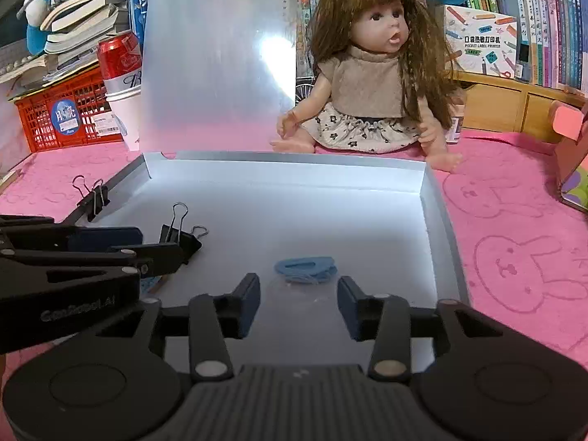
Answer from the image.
How far off is the long-haired doll at 379,96 from whoever took this picture? Tell me briefly.
=> Close to 327 millimetres.
Longest visible extent of the small blue clip at 315,271? Tell me briefly.
=> 38 millimetres or so.
Let me know the depth of the small blue clip at 315,271. Tell me briefly.
=> 185 millimetres.
